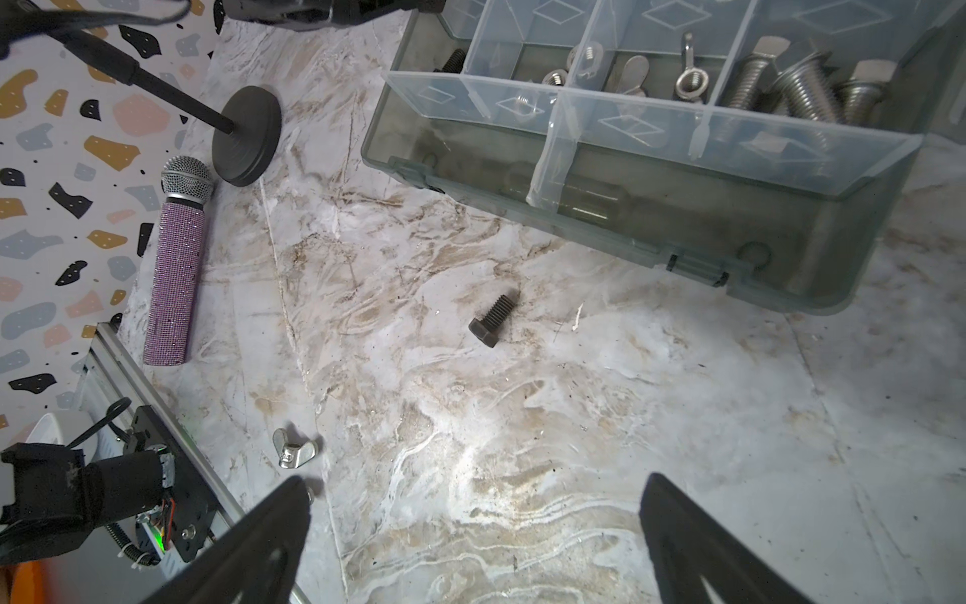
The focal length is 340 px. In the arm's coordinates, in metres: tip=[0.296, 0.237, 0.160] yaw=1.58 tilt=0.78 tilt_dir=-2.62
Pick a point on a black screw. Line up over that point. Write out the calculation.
Black screw: pixel (484, 328)
Spot straight below the gripper: (572, 424)
Error right in the image ≈ -0.051 m
Error up in the image ≈ 0.058 m
Image right, in the arm's axes = (cos(yaw), sin(yaw)) = (cos(1.58), sin(1.58)) = (-0.009, 1.000)
Image up, in the arm's axes = (-sin(yaw), cos(yaw)) = (-1.000, -0.009)
Move = error right · image right + error up · image up = -0.051 · (-0.009, 1.000) + 0.058 · (-1.000, -0.009) = (-0.058, -0.052) m
New position = tip + move = (0.296, 0.237) + (-0.058, -0.052) = (0.238, 0.185) m
Distance to move = √((-0.058)² + (-0.052)²) = 0.078 m
Lined up before the move (within 0.02 m)? 0.078 ≥ 0.02, so no
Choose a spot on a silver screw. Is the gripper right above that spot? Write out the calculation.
Silver screw: pixel (863, 89)
Spot straight below the gripper: (572, 424)
Error right in the image ≈ 0.149 m
Error up in the image ≈ 0.157 m
Image right, in the arm's axes = (cos(yaw), sin(yaw)) = (cos(1.58), sin(1.58)) = (-0.009, 1.000)
Image up, in the arm's axes = (-sin(yaw), cos(yaw)) = (-1.000, -0.009)
Move = error right · image right + error up · image up = 0.149 · (-0.009, 1.000) + 0.157 · (-1.000, -0.009) = (-0.158, 0.148) m
New position = tip + move = (0.296, 0.237) + (-0.158, 0.148) = (0.138, 0.385) m
Distance to move = √((-0.158)² + 0.148²) = 0.216 m
Lined up (within 0.02 m)? 0.216 ≥ 0.02, so no
